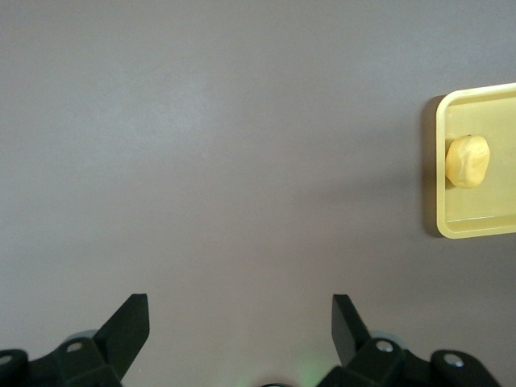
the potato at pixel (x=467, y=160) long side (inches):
3
